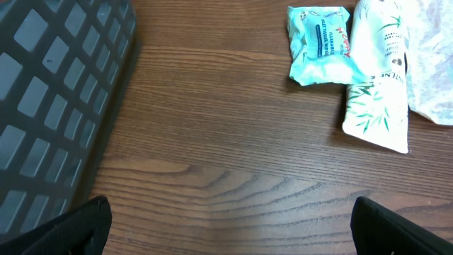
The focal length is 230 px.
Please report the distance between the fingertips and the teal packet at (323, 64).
approx 212 mm
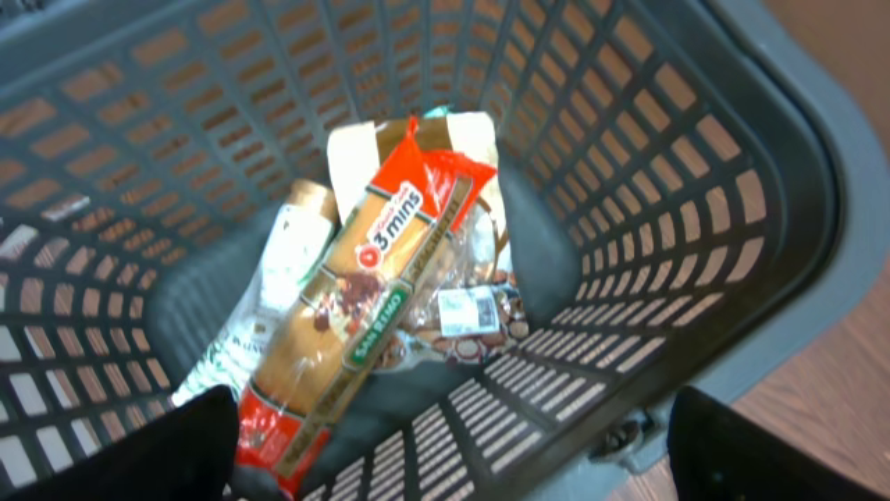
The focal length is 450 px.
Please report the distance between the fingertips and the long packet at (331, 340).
approx 265 mm
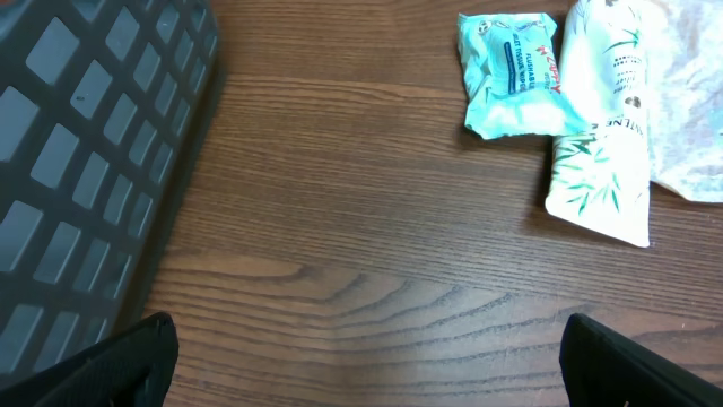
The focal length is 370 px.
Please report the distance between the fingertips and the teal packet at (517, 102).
approx 215 mm
